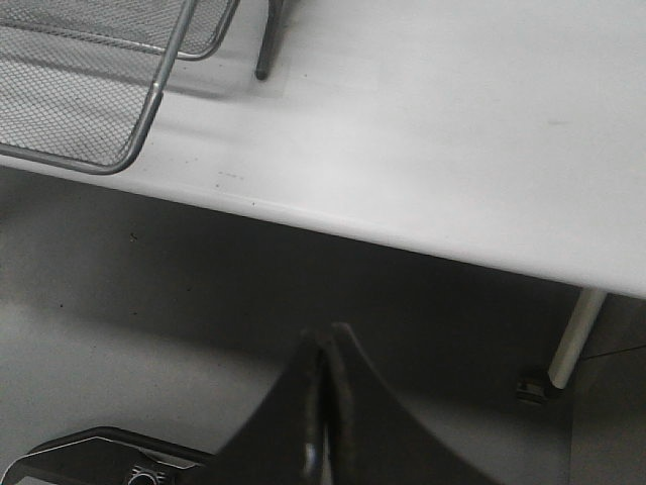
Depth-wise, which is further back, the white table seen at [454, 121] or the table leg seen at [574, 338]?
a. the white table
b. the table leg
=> b.
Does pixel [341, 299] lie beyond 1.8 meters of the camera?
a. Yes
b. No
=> b.
